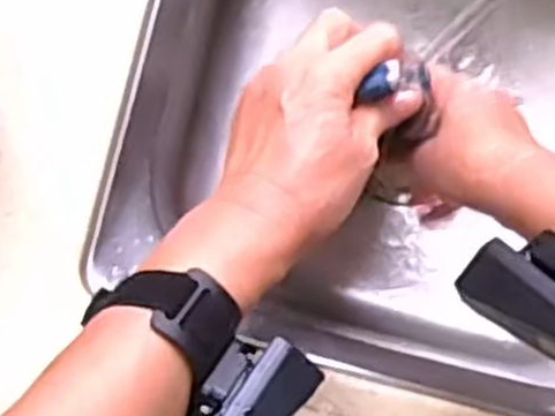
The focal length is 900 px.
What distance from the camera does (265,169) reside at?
41.2 centimetres

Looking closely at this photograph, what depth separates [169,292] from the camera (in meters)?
0.373

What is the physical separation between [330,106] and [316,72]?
0.065 ft

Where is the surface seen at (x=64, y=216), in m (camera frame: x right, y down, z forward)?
(-0.133, 0.005, 0.549)

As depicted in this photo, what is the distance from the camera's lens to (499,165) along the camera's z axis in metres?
0.471

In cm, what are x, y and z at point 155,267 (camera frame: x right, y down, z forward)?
(-5.4, 2.7, 39.2)

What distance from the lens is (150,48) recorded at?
0.570 meters

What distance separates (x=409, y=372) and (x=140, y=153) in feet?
0.736

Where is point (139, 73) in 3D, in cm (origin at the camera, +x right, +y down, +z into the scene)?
(-8.7, -8.4, 56.2)

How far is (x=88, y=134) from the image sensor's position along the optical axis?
550mm

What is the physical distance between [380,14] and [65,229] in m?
0.357

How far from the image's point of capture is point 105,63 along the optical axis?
0.552m

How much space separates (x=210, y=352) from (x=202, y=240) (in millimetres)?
52

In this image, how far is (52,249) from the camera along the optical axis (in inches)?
21.60

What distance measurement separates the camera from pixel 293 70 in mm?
433

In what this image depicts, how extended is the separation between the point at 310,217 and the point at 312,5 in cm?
39.2

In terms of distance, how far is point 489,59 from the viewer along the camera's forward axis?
0.764m
